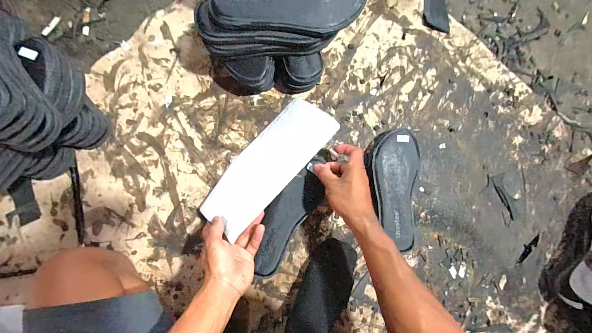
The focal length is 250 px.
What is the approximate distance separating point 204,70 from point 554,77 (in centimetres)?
77.3

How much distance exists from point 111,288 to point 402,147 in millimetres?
553

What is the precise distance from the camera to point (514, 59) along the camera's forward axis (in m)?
0.581

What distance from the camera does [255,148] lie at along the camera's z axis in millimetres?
501

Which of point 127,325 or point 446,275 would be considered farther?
point 446,275

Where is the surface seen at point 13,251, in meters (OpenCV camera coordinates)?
(-0.510, 0.153, 0.459)

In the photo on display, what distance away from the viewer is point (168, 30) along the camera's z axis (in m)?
0.498

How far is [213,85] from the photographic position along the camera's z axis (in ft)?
1.673

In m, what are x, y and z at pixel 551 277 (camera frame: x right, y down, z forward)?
(0.535, 0.232, 0.534)

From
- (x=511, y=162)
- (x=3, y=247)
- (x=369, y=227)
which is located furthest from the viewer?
(x=511, y=162)

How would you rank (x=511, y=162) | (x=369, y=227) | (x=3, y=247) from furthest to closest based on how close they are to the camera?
1. (x=511, y=162)
2. (x=3, y=247)
3. (x=369, y=227)

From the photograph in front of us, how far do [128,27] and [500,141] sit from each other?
2.659 ft

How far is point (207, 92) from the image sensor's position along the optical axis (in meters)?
0.508

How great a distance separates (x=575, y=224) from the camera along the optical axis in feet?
1.800

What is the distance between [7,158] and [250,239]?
0.368 m

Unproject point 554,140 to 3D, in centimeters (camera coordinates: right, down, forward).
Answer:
(57.6, -5.8, 56.7)

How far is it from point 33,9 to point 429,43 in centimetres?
79.1

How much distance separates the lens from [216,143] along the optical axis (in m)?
0.502

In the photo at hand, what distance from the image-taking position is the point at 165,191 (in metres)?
0.488

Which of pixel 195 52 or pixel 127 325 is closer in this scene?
pixel 127 325

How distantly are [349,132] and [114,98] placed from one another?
1.520 ft

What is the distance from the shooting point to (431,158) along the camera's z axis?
0.541m

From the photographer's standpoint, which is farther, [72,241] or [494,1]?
[494,1]
